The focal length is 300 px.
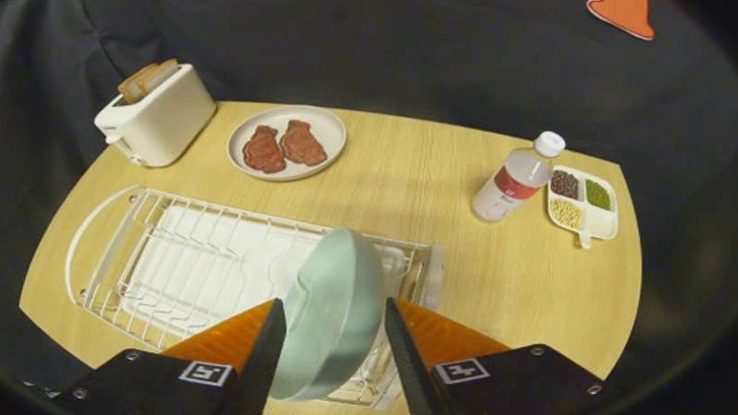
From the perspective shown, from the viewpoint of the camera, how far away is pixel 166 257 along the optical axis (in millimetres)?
364

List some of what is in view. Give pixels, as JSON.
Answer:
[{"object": "white wire dish rack", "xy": [161, 262]}]

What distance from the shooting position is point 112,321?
0.309 meters

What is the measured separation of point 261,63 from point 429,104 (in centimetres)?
33.2

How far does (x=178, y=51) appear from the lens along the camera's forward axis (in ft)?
1.532

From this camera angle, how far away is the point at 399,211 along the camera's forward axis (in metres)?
0.430

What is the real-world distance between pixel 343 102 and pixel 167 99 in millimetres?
325

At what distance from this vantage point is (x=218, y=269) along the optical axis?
36.4cm

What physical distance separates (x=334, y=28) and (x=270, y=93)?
0.223 m

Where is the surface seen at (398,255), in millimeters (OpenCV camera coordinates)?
(38, 69, 375)

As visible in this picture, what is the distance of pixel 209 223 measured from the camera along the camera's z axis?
0.392 m

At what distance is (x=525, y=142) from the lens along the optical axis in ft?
1.682

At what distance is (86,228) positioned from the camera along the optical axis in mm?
375

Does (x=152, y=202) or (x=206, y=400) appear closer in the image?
(x=206, y=400)

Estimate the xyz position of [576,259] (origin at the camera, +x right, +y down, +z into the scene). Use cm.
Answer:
(34.2, 9.6, 40.1)

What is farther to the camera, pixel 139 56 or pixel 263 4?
pixel 139 56

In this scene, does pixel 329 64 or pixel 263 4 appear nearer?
pixel 263 4

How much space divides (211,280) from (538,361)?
39.2cm
